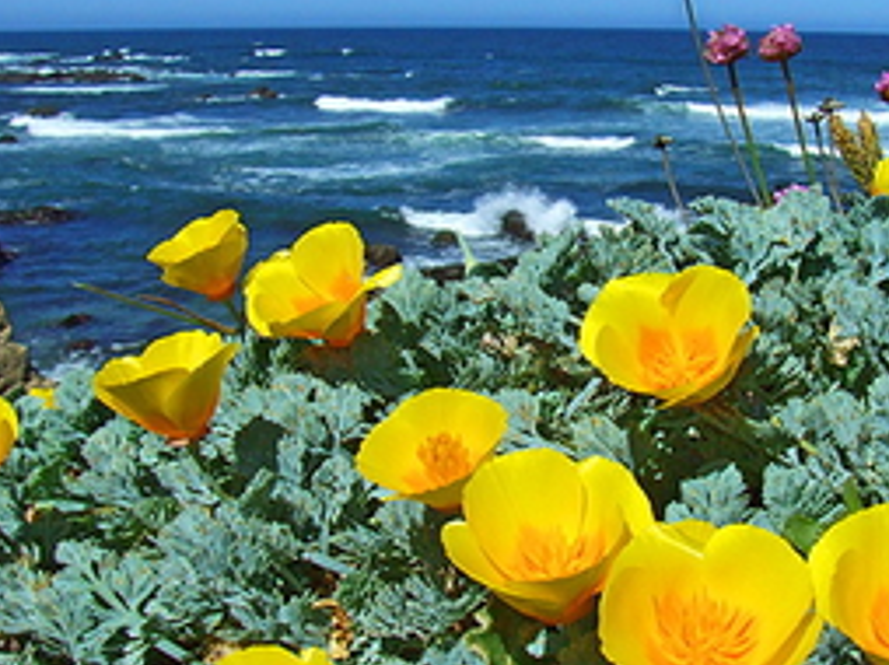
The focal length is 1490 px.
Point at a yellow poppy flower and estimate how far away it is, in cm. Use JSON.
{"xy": [708, 614], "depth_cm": 38.8}
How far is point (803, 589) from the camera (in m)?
0.378
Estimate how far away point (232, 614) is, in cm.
46.3
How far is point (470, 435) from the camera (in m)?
0.441
